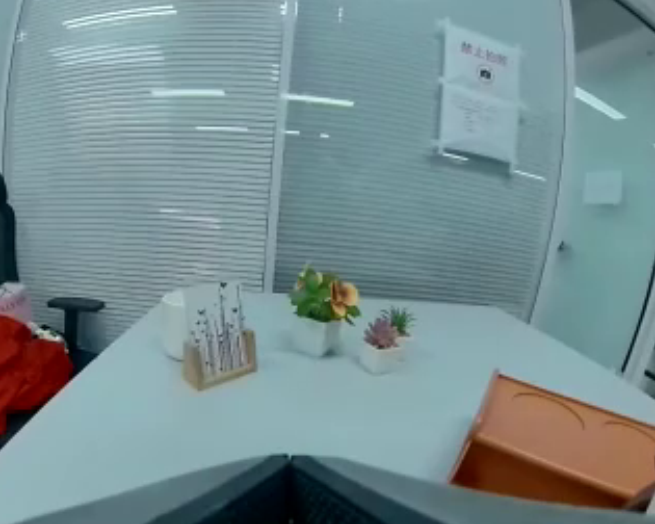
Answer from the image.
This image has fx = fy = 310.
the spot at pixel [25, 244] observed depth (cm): 88.9
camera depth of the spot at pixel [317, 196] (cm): 102.0
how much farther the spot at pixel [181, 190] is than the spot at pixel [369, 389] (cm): 53.4
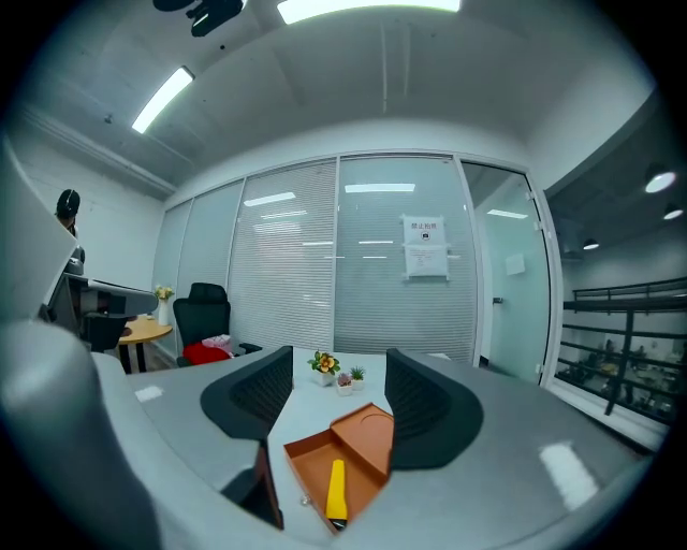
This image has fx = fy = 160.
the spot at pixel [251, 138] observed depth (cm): 164.2
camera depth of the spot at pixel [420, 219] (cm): 112.2
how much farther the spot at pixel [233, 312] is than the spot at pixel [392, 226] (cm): 19.0
